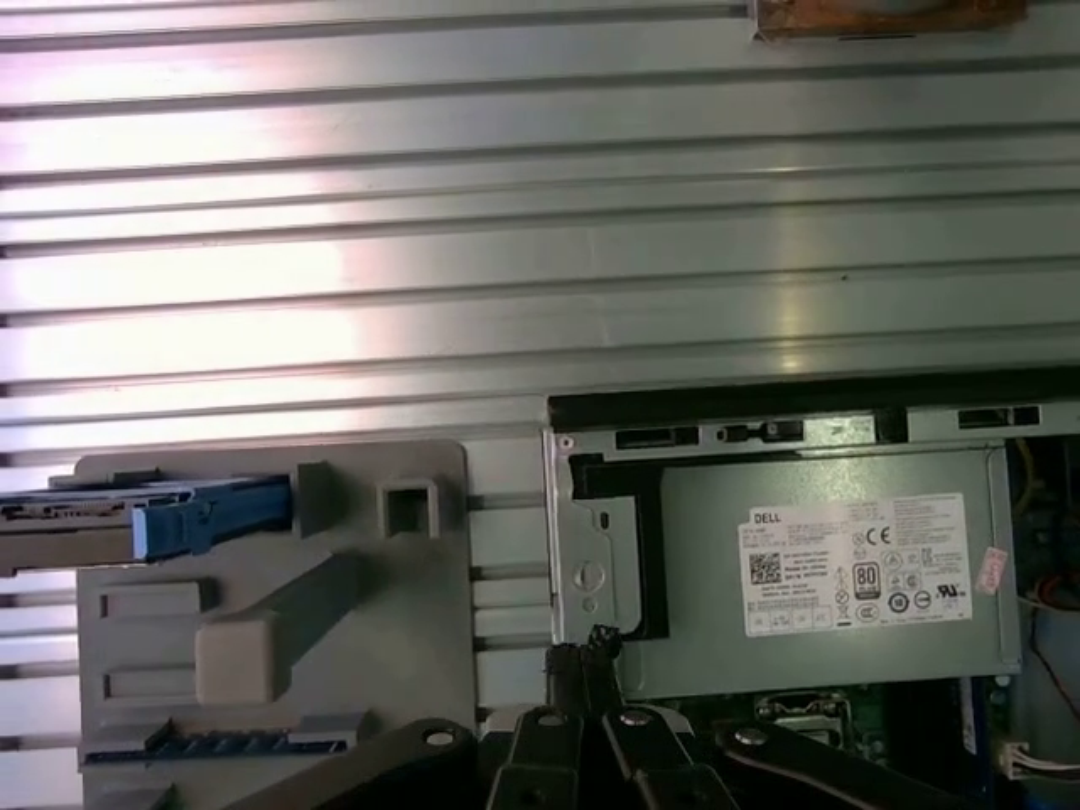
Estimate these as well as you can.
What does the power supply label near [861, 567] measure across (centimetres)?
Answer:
4.2
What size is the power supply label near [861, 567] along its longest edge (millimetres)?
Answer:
77
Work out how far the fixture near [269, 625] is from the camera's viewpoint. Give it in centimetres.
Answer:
23.4
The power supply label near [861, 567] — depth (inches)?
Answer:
8.7
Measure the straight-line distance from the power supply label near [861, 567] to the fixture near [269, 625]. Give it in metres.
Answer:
0.204
